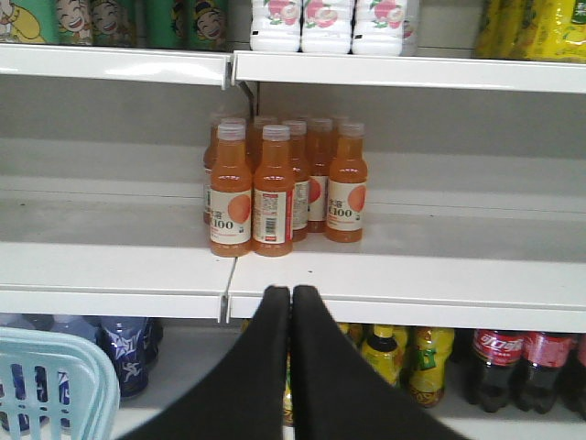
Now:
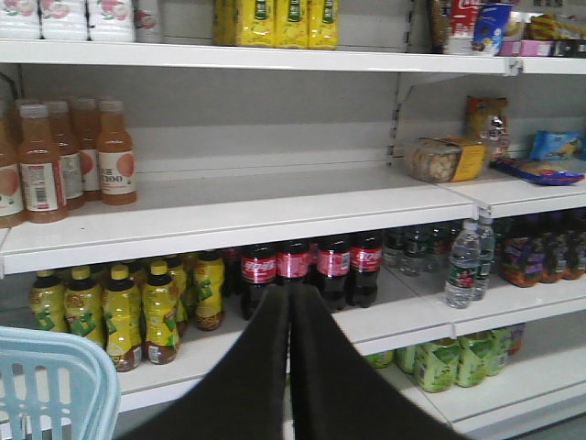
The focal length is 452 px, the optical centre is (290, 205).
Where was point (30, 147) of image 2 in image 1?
[267, 172]
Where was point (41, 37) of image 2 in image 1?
[299, 49]
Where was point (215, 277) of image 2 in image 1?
[442, 346]
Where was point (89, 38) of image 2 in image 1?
[350, 51]
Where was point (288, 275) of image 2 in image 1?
[539, 362]
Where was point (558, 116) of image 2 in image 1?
out of view
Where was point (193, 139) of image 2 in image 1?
[428, 169]
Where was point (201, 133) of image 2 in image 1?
[439, 163]
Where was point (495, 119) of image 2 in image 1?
out of view
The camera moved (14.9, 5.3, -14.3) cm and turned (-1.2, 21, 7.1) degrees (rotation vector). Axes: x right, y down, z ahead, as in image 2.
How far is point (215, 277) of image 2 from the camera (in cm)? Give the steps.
Match in image 1: (442, 346)
Lens distortion: small
Without the rotation = (442, 346) rotated by (1.2, -21, -7.1) degrees = (285, 319)
Shift in x = 285 − 215 = 70 px
Pixels from centre = 285 − 290 = -5 px
Depth = (focal length × move right − pixels from centre × move ahead) ÷ shift = (452 × 14.9 − (-5) × (-14.3)) ÷ 70 = (6734.8 − 71.5) ÷ 70 = 6663.3 ÷ 70 = 95.2 cm
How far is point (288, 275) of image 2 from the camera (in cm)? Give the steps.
Match in image 1: (539, 362)
Lens distortion: small
Without the rotation = (539, 362) rotated by (1.2, -21, -7.1) degrees = (366, 315)
Shift in x = 366 − 288 = 78 px
Pixels from centre = 366 − 290 = 76 px
Depth = (focal length × move right − pixels from centre × move ahead) ÷ shift = (452 × 14.9 − 76 × (-14.3)) ÷ 78 = (6734.8 − (-1086.8)) ÷ 78 = 7821.6 ÷ 78 = 100.3 cm
